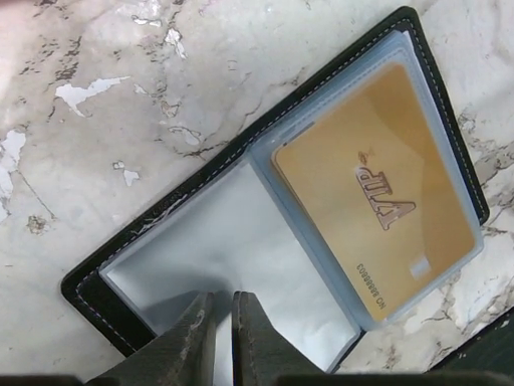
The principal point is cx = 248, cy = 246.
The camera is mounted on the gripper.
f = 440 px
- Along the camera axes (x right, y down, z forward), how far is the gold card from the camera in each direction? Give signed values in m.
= (0.040, -0.028, 0.155)
